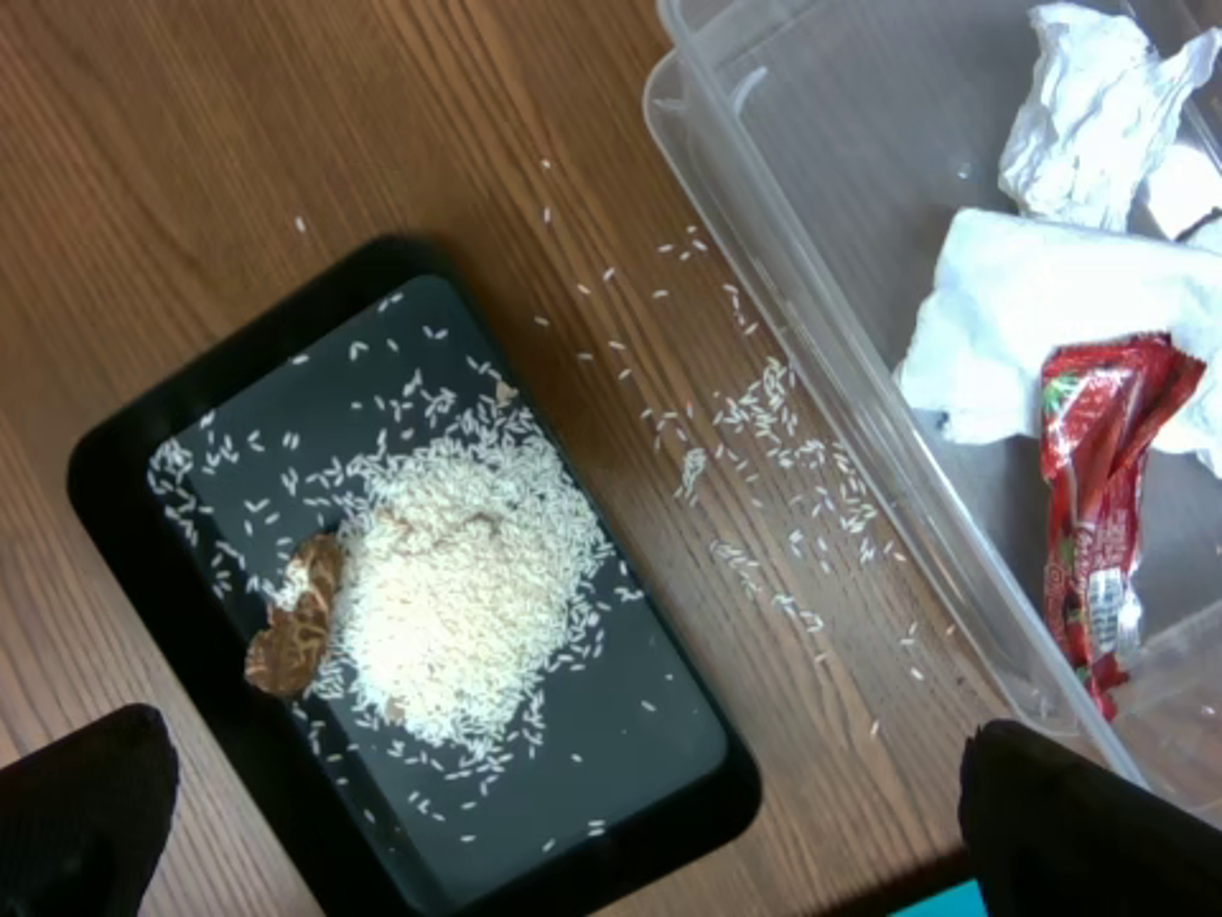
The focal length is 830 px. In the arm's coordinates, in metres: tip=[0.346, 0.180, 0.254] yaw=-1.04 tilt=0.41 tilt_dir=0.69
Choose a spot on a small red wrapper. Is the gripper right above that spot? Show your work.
Small red wrapper: at (1116, 385)
Going straight down, the gripper lands at: (613, 508)
Error right in the image ≈ 0.181 m
Error up in the image ≈ 0.052 m
Image right, in the arm's axes = (cos(yaw), sin(yaw)) = (cos(-1.04), sin(-1.04)) = (0.506, -0.862)
Image up, in the arm's axes = (-sin(yaw), cos(yaw)) = (0.862, 0.506)
Move = error right * image right + error up * image up = 0.181 * (0.506, -0.862) + 0.052 * (0.862, 0.506) = (0.136, -0.130) m
Goal = tip + move = (0.346, 0.180) + (0.136, -0.130) = (0.482, 0.050) m
Distance to move = sqrt(0.136^2 + (-0.130)^2) = 0.188 m
Lined up (within 0.02 m)? 0.188 >= 0.02, so no
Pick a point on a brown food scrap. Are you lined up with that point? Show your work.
Brown food scrap: at (291, 645)
Going straight down, the gripper lands at: (613, 508)
Error right in the image ≈ -0.134 m
Error up in the image ≈ -0.058 m
Image right, in the arm's axes = (cos(yaw), sin(yaw)) = (cos(-1.04), sin(-1.04)) = (0.506, -0.862)
Image up, in the arm's axes = (-sin(yaw), cos(yaw)) = (0.862, 0.506)
Move = error right * image right + error up * image up = -0.134 * (0.506, -0.862) + (-0.058) * (0.862, 0.506) = (-0.118, 0.086) m
Goal = tip + move = (0.346, 0.180) + (-0.118, 0.086) = (0.228, 0.266) m
Distance to move = sqrt((-0.118)^2 + 0.086^2) = 0.146 m
Lined up (within 0.02 m)? 0.146 >= 0.02, so no
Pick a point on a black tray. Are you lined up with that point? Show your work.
Black tray: at (658, 778)
Going straight down, the gripper lands at: (613, 508)
Error right in the image ≈ 0.021 m
Error up in the image ≈ -0.118 m
Image right, in the arm's axes = (cos(yaw), sin(yaw)) = (cos(-1.04), sin(-1.04)) = (0.506, -0.862)
Image up, in the arm's axes = (-sin(yaw), cos(yaw)) = (0.862, 0.506)
Move = error right * image right + error up * image up = 0.021 * (0.506, -0.862) + (-0.118) * (0.862, 0.506) = (-0.091, -0.078) m
Goal = tip + move = (0.346, 0.180) + (-0.091, -0.078) = (0.255, 0.102) m
Distance to move = sqrt((-0.091)^2 + (-0.078)^2) = 0.120 m
Lined up (within 0.02 m)? 0.120 >= 0.02, so no
